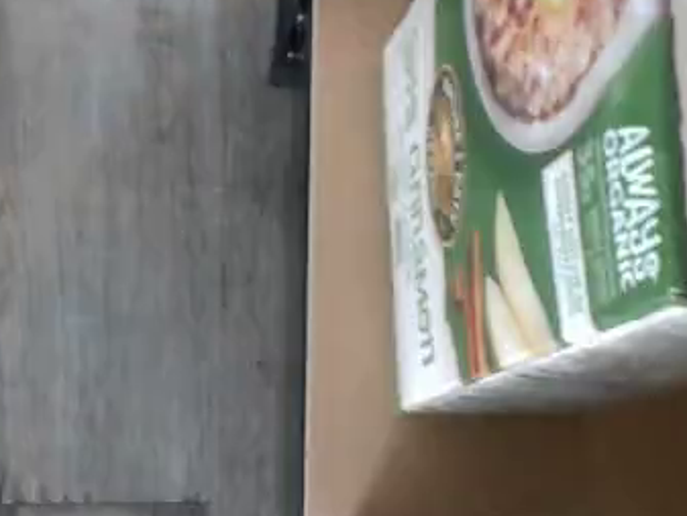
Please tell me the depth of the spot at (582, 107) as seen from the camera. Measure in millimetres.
The camera is 244 mm from the spot at (582, 107).
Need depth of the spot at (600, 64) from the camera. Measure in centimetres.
The camera is 23.6 cm from the spot at (600, 64).
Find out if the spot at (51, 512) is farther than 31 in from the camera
No.
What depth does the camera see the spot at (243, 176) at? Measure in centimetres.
Looks like 50.1 cm.
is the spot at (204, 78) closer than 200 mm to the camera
No.
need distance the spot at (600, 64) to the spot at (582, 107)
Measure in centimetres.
It comes to 1.1 cm.
